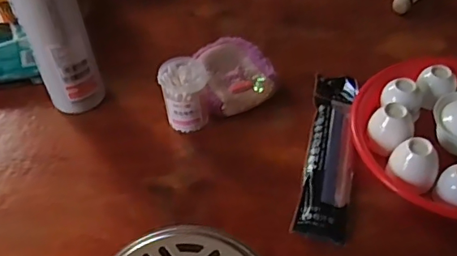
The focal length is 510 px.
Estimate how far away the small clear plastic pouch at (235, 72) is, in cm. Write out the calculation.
Edges: (222, 37), (246, 111)
Real size ≈ 10.1 cm
Size in the image = √((246 - 222)² + (111 - 37)²) = 78 px
Depth = focal length · real size / size in the image = 510 · 10.1 / 78 = 66.0 cm
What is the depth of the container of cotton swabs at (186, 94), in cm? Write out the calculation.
Edges: (177, 57), (197, 130)
Real size ≈ 9.2 cm
Size in the image = √((197 - 177)² + (130 - 57)²) = 76 px
Depth = focal length · real size / size in the image = 510 · 9.2 / 76 = 61.7 cm
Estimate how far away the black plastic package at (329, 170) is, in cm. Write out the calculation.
Edges: (335, 77), (320, 240)
Real size ≈ 19.1 cm
Size in the image = √((335 - 320)² + (240 - 77)²) = 164 px
Depth = focal length · real size / size in the image = 510 · 19.1 / 164 = 59.4 cm
